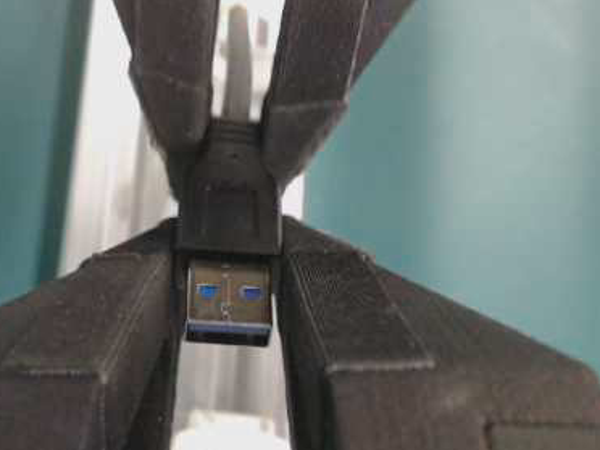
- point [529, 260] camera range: 0.292 m
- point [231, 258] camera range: 0.151 m
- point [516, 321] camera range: 0.286 m
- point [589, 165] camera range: 0.304 m
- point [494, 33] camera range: 0.315 m
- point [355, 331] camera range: 0.100 m
